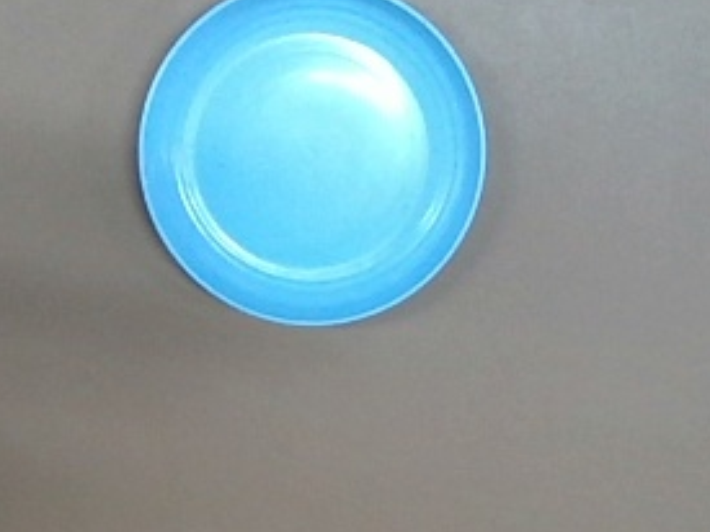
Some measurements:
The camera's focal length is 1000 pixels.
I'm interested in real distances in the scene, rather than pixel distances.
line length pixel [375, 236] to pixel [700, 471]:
25.6 centimeters.
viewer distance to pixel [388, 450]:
62.5 centimeters.
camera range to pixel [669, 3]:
58.3 centimeters.
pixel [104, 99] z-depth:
58.1 centimeters.
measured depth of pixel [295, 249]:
59.4 centimeters.
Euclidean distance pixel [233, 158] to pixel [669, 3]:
26.6 centimeters.
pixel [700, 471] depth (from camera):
63.4 centimeters.
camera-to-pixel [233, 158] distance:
58.3 centimeters.
